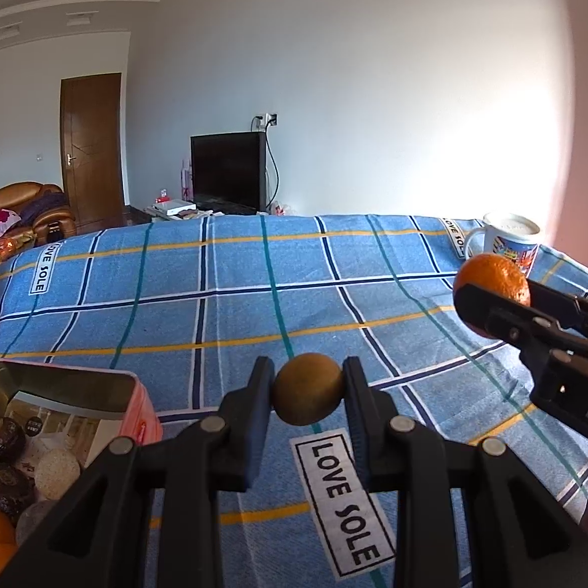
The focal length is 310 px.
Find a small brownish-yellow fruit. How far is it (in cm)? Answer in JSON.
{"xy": [309, 385], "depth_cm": 10.3}
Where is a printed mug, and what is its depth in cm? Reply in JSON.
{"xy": [512, 236], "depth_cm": 33.4}
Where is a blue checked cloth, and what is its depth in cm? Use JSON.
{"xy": [181, 304], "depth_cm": 30.3}
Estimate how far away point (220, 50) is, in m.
1.596
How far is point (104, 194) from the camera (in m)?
3.350
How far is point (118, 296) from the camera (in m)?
0.298
